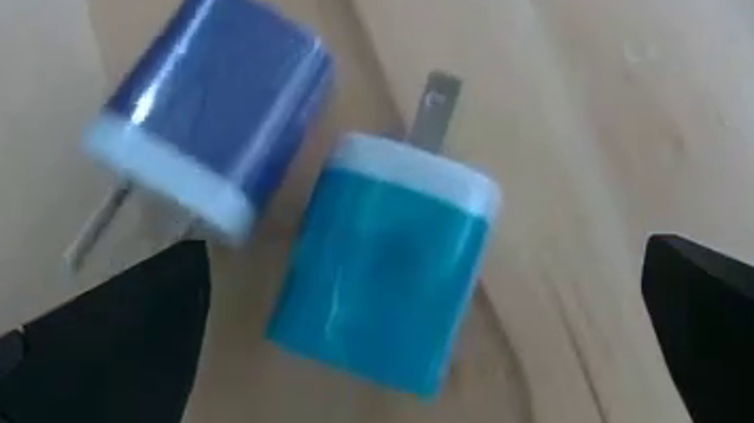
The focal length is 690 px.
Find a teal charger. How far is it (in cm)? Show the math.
Location: (385, 266)
Endpoints: (349, 370), (423, 148)
Size in the image = √((423 - 349)² + (370 - 148)²) = 234 px
Actual size ≈ 3.5 cm
Distance from the camera = focal length × actual size / size in the image = 690 × 3.5 / 234 = 10.3 cm
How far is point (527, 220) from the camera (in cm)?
13.8
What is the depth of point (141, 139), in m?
0.103
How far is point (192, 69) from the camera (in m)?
0.108
